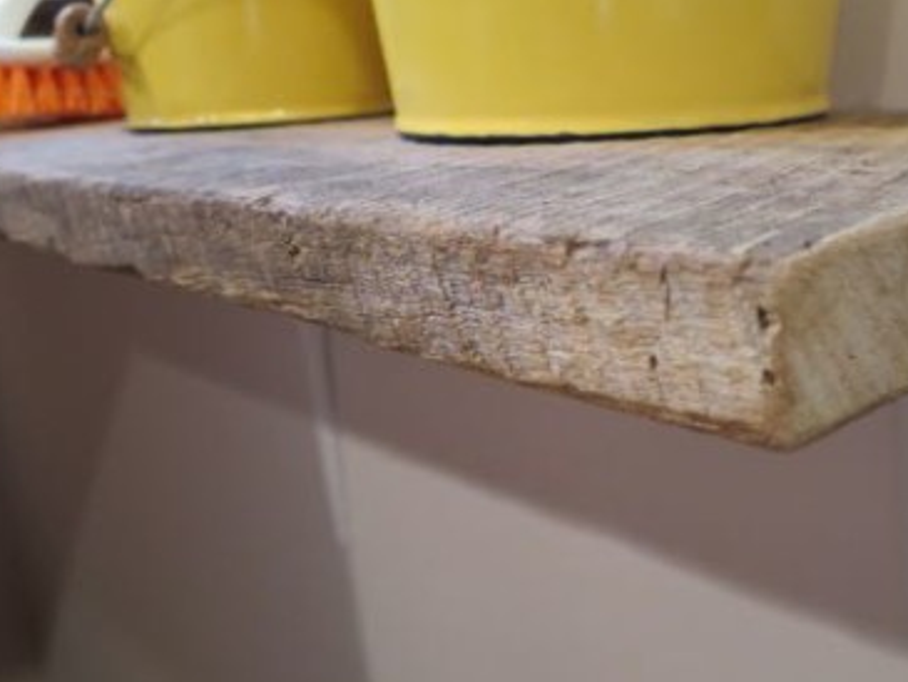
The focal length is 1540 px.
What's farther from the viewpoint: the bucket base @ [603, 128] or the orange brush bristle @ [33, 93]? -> The orange brush bristle
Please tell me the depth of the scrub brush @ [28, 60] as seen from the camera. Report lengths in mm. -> Approx. 638 mm
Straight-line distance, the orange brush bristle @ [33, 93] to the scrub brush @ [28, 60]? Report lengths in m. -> Approx. 0.015 m
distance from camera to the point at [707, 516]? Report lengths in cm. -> Approx. 60.8 cm
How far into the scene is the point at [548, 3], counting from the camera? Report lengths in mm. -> Approx. 436 mm
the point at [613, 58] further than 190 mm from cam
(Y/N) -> Y
